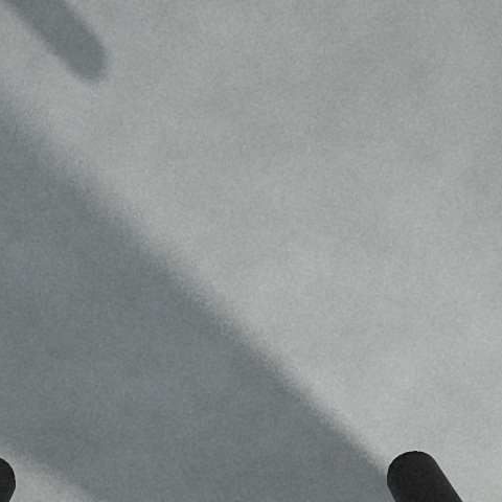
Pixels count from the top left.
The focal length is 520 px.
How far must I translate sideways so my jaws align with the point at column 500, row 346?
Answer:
right 151 millimetres
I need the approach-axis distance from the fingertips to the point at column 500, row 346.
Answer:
120 millimetres
